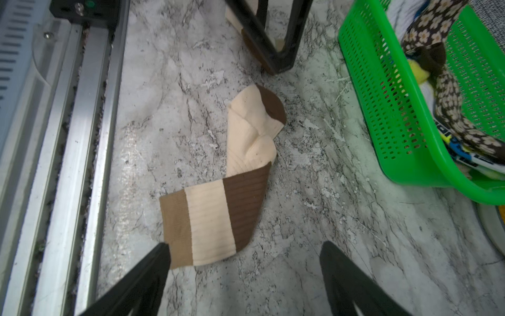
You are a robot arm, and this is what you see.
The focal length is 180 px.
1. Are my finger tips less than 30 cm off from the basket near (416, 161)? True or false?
True.
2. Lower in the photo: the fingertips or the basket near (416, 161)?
The fingertips.
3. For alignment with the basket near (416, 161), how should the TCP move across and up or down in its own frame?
Right 21.9 cm, down 2.3 cm.
